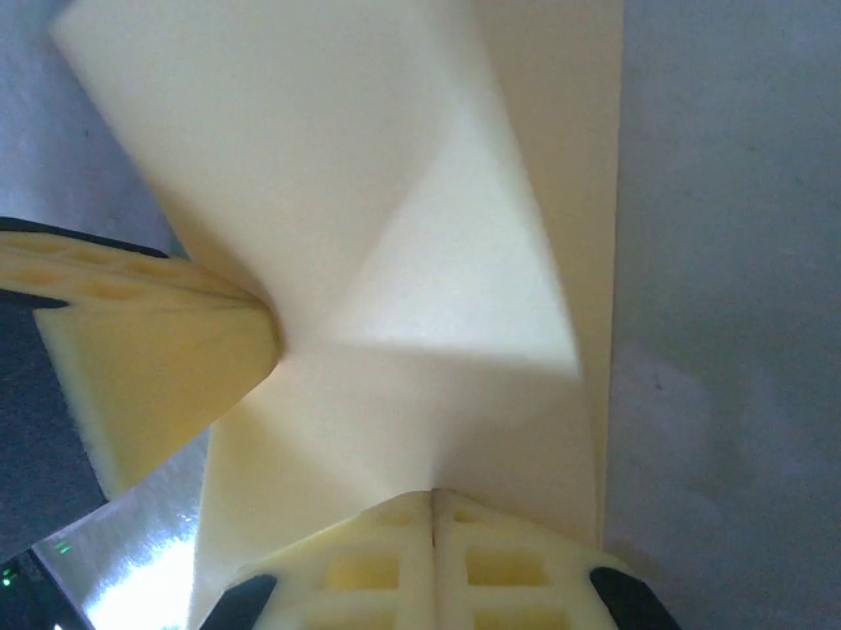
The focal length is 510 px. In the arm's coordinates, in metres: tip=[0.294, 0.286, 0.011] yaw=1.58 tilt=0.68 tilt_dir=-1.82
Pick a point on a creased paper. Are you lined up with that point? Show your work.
Creased paper: at (396, 197)
Where the gripper would land, going straight down: (440, 510)
Offset right in the picture ≈ -0.005 m
Offset up in the picture ≈ 0.057 m
Picture right, in the arm's axes = (cos(yaw), sin(yaw)) = (cos(1.58), sin(1.58)) = (-0.009, 1.000)
Picture up, in the arm's axes = (-sin(yaw), cos(yaw)) = (-1.000, -0.009)
Move = offset right × picture right + offset up × picture up = -0.005 × (-0.009, 1.000) + 0.057 × (-1.000, -0.009) = (-0.057, -0.006) m
Target = tip + move = (0.294, 0.286) + (-0.057, -0.006) = (0.237, 0.280) m
Length of the move = √((-0.057)² + (-0.006)²) = 0.057 m
Lined up (within 0.02 m)? 0.057 ≥ 0.02, so no
